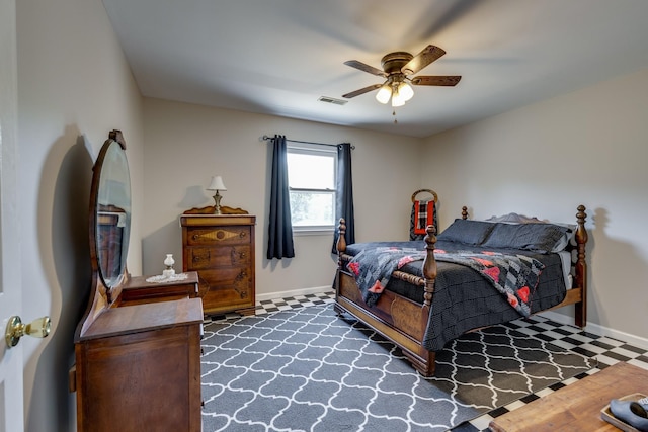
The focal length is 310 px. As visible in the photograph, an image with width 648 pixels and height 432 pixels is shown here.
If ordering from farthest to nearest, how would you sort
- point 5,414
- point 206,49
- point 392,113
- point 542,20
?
point 392,113 → point 206,49 → point 542,20 → point 5,414

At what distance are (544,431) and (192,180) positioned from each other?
3677 millimetres

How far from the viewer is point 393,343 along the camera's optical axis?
2.65 m

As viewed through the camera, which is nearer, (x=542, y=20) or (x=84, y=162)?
(x=84, y=162)

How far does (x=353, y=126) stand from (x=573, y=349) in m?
3.58

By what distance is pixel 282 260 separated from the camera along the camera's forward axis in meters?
4.16

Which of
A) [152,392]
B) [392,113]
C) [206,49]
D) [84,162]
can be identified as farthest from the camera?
[392,113]

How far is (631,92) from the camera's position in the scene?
2.79 m

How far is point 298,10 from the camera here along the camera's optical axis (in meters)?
1.94

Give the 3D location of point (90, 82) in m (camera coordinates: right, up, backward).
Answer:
(-1.21, 0.70, -1.60)

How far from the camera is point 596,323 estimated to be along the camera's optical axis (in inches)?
121

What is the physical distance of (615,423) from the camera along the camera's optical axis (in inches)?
43.4

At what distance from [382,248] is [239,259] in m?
1.56

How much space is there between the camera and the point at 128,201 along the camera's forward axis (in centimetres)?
200

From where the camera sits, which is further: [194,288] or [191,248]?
[191,248]

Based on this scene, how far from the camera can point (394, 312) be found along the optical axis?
2.53 meters

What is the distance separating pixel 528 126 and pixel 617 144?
89 cm

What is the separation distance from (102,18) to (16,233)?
1749mm

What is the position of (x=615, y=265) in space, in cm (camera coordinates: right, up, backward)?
(278, -47, -294)

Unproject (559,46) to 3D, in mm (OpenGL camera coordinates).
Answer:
(1774, 1282, -2312)

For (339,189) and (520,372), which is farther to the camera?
(339,189)

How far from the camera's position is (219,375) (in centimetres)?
222

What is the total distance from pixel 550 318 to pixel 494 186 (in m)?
1.66
